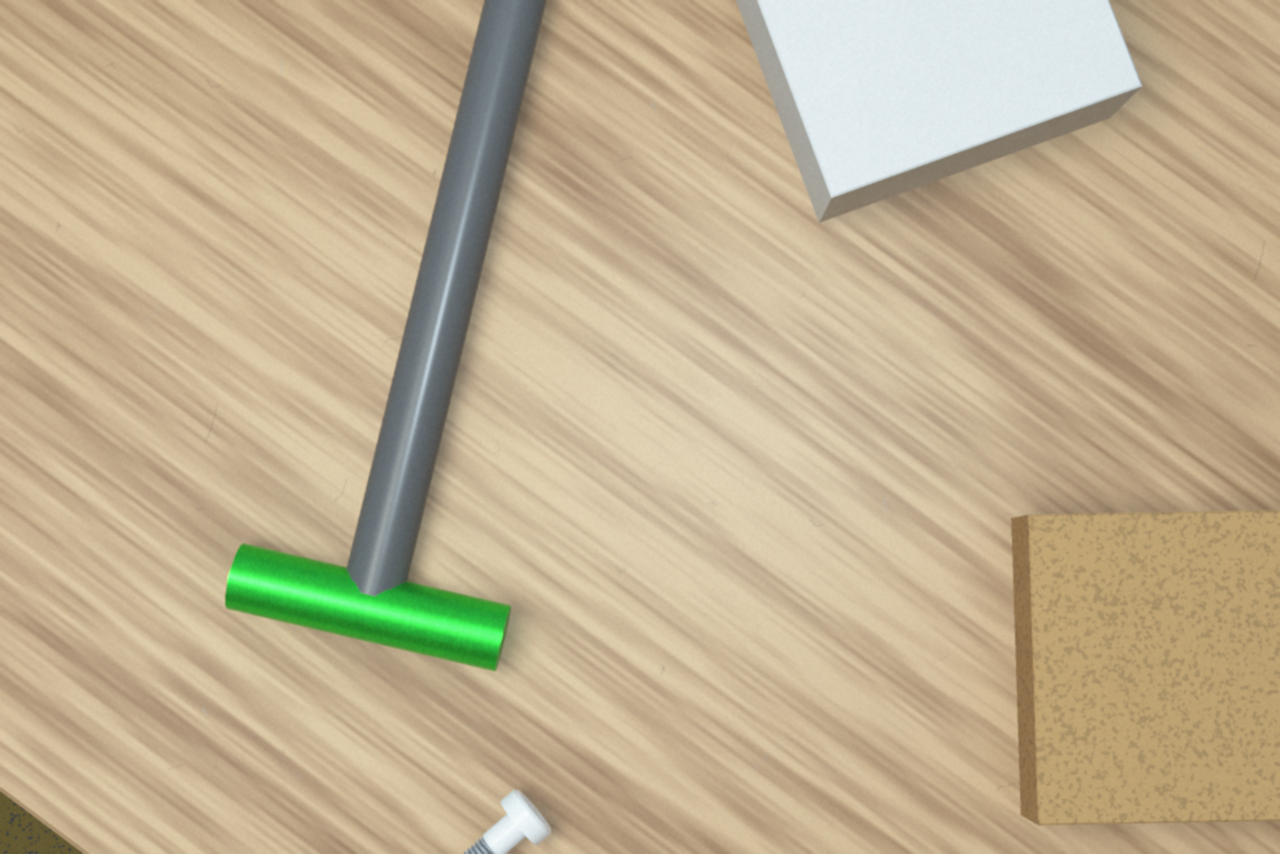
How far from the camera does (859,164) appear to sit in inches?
32.08

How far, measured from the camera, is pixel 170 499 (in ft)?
2.82

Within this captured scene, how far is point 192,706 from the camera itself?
85.4cm

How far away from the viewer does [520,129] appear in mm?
873

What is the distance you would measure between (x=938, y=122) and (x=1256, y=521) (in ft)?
0.65

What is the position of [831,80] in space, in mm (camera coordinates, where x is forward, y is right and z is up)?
(817, 74, 134)

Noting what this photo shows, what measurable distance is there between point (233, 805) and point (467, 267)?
0.24 metres

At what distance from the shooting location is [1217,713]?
2.677 feet

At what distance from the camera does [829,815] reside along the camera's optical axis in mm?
851

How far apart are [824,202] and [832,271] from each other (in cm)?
4.2

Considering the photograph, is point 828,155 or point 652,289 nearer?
point 828,155

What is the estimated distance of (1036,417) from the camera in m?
0.86

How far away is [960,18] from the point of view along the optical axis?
0.82 metres

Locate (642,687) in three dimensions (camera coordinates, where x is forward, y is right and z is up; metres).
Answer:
(0.855, 0.001, -0.105)

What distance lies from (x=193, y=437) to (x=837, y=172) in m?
0.28
